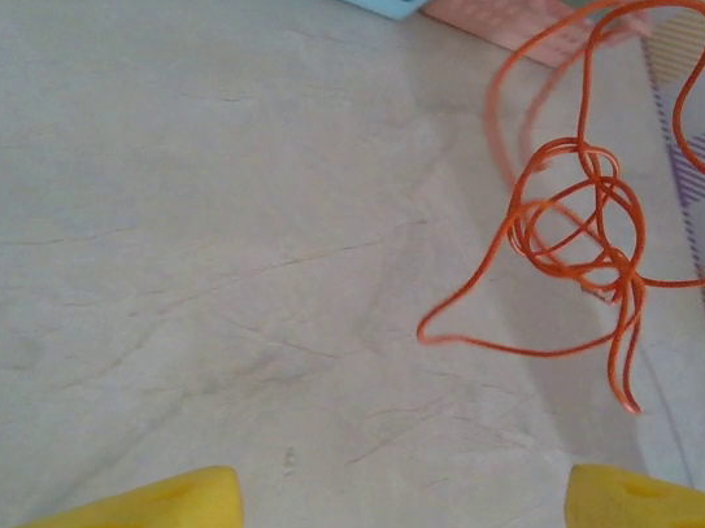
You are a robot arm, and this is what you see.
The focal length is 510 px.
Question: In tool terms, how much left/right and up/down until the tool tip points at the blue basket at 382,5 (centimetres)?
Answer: 1.0 to the left; 9.8 up

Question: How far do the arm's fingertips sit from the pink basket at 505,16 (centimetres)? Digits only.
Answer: 36.8

